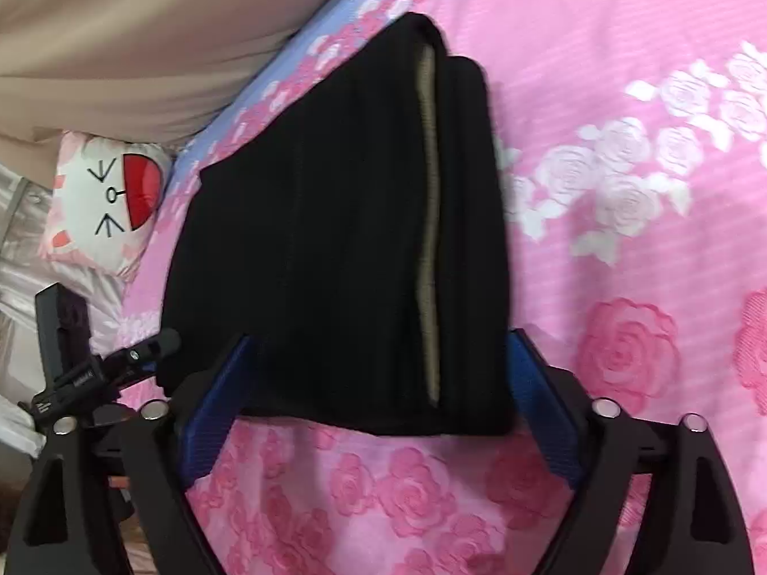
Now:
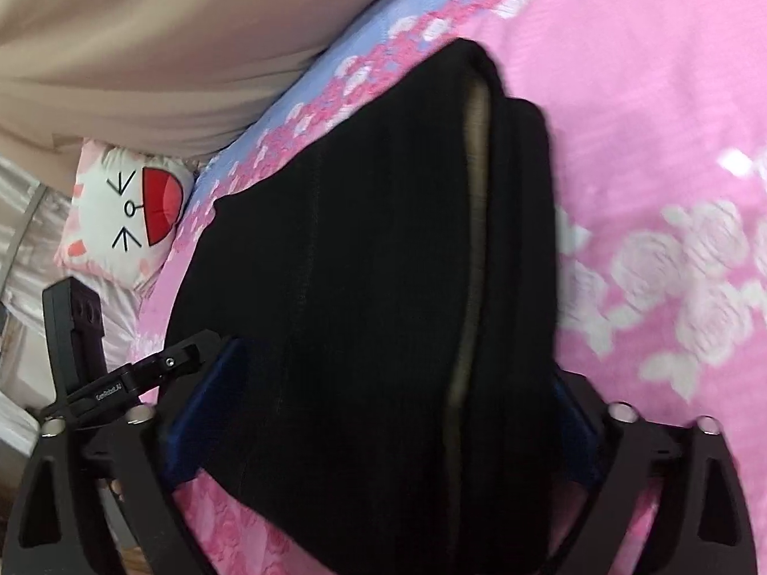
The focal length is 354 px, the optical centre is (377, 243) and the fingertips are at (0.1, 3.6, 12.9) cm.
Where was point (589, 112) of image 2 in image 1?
[521, 65]
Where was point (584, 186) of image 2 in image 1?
[515, 119]
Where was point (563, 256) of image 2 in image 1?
[500, 171]
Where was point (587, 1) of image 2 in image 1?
out of view
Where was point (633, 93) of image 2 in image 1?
[558, 47]
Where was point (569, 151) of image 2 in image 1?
[503, 95]
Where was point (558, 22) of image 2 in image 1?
out of view
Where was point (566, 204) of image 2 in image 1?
[501, 133]
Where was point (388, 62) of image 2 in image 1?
[356, 39]
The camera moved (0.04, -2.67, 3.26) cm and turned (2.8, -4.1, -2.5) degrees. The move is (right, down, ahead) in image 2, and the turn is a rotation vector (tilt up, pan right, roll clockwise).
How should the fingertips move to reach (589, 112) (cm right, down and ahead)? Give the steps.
In image 1: (521, 65)
Lens distortion: too large to triangulate
Depth by eye ≈ 12.4 cm
Right of the camera ≈ 9.1 cm
Down from the camera ≈ -5.6 cm
From the fingertips = (right, down, depth) - fingertips = (9.1, -5.6, 12.4) - (0.1, 3.6, 12.9) = (9.0, -9.2, -0.5) cm
Between the fingers? no
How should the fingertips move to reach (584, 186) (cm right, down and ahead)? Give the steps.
In image 1: (515, 119)
Lens distortion: too large to triangulate
Depth by eye ≈ 11.5 cm
Right of the camera ≈ 7.8 cm
Down from the camera ≈ -2.1 cm
From the fingertips = (right, down, depth) - fingertips = (7.8, -2.1, 11.5) - (0.1, 3.6, 12.9) = (7.7, -5.7, -1.4) cm
Between the fingers? no
